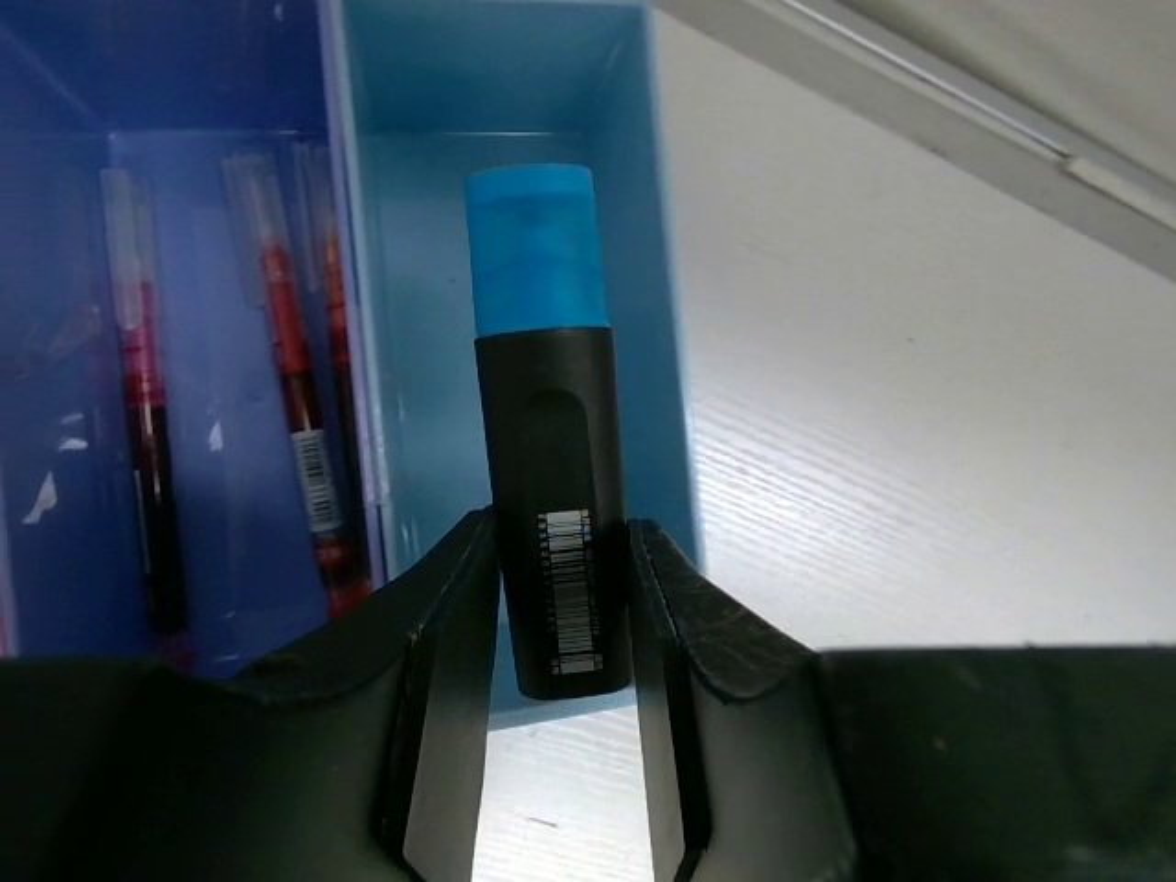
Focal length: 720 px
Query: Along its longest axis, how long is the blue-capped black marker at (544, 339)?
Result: 0.097 m
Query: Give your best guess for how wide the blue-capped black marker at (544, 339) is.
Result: 0.024 m
